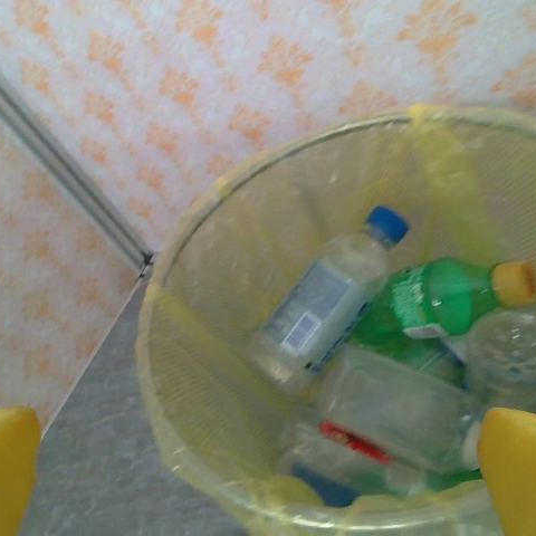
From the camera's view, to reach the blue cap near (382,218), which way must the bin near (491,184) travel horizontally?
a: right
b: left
b
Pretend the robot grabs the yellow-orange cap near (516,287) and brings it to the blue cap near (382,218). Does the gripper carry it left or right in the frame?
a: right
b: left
b
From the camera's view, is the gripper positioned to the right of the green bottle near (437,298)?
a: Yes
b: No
b
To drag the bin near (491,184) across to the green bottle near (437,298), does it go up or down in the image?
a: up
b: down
b
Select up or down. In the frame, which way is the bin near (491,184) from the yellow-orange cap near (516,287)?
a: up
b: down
a
